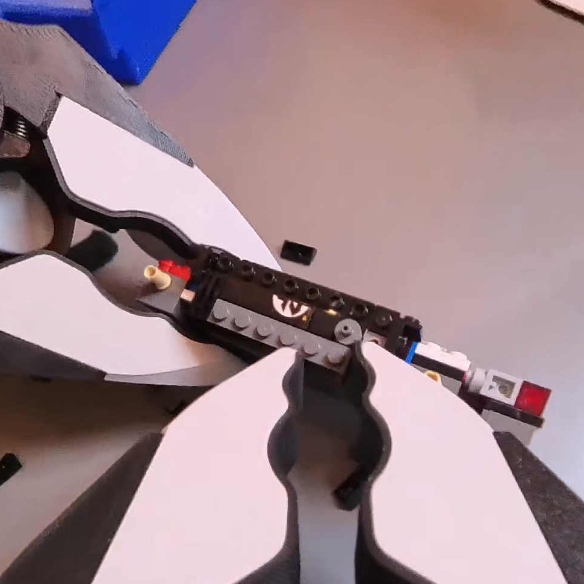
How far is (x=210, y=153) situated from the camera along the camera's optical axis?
298 mm

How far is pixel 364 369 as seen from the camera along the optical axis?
11.3 centimetres

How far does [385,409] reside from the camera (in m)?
0.10

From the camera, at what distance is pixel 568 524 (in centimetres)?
6.7

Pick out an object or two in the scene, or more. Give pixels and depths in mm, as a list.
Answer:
- grey studded plate [283,333]: 147 mm

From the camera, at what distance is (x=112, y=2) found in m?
0.31

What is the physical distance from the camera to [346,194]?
264 mm

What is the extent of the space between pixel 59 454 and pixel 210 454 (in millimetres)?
145

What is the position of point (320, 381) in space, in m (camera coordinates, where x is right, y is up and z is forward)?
(0.010, -0.031, 0.155)

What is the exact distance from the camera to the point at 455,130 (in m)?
0.28

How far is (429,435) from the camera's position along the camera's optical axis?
0.291 feet

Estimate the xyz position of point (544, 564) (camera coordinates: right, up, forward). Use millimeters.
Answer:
(36, -39, 61)
